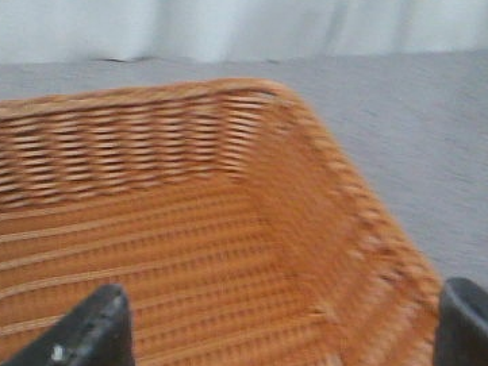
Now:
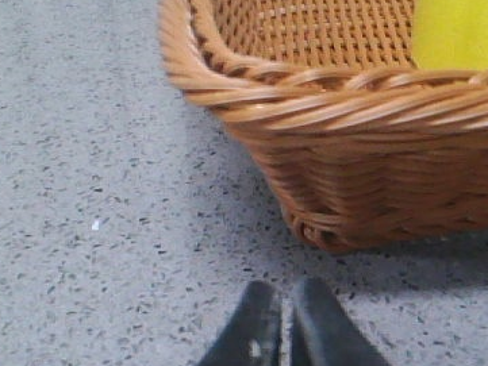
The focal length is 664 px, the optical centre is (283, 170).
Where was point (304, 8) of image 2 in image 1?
hidden
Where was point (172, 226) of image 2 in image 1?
out of view
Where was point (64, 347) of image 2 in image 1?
out of view
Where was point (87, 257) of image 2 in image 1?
out of view
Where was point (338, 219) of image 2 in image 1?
out of view
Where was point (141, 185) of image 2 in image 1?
out of view
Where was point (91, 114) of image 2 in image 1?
out of view
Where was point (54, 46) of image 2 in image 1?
out of view
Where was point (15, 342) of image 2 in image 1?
out of view
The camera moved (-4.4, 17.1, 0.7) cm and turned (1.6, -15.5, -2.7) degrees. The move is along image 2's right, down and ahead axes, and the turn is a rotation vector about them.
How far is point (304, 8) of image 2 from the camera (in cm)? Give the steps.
In image 1: hidden, so can't triangulate
Depth ~ 32.6 cm
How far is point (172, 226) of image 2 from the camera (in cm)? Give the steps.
In image 1: out of view, so can't triangulate
Depth ~ 20.7 cm
